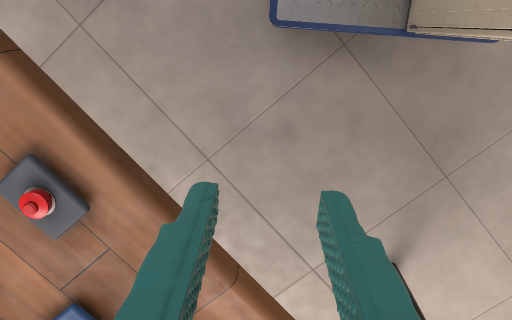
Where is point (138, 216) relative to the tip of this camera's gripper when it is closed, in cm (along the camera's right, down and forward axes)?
(-13.7, 4.4, 27.7)

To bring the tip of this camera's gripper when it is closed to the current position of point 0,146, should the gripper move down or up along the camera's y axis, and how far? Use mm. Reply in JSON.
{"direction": "up", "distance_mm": 33}

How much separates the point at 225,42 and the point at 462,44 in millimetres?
694

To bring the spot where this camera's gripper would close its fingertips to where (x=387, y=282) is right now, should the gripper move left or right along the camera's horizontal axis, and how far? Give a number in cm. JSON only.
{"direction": "right", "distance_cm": 3.0}

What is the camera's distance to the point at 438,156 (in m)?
1.275

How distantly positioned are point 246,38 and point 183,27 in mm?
187

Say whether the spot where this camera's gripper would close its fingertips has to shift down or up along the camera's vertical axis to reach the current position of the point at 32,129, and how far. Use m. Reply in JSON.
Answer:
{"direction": "up", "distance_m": 0.051}

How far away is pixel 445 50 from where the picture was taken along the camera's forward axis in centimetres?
116.8

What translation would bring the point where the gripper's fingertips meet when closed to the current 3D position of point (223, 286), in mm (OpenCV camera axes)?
(-44, 132, 305)

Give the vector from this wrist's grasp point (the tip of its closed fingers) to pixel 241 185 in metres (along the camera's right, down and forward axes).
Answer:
(-0.053, 0.066, 1.156)

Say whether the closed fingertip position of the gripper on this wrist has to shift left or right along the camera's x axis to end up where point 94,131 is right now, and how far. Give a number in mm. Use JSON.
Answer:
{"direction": "left", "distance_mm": 183}

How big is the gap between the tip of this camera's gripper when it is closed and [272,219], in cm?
121.0

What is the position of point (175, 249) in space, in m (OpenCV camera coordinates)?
(-0.023, 0.025, 0.113)

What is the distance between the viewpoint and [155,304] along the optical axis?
0.091m

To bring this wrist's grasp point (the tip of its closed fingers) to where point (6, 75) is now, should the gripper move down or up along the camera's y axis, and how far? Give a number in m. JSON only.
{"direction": "up", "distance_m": 0.103}

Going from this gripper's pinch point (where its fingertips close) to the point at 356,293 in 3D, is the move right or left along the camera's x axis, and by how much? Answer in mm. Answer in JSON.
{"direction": "right", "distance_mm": 20}

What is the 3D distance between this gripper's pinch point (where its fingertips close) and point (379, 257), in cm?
6.0

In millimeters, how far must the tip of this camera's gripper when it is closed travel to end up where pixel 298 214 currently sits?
1206

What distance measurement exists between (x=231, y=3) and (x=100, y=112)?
0.528 m

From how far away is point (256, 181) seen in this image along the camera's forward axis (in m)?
1.317
